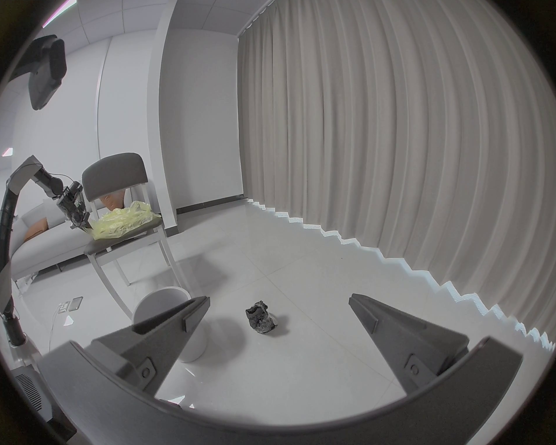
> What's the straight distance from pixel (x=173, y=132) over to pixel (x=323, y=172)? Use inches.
about 77.5 in
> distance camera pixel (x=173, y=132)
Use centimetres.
about 157.2 cm
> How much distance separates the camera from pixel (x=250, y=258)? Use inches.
about 40.9 in
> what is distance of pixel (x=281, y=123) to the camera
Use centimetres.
about 139.6 cm
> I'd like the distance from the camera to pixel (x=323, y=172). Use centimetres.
about 123.1 cm
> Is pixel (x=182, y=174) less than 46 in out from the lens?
no
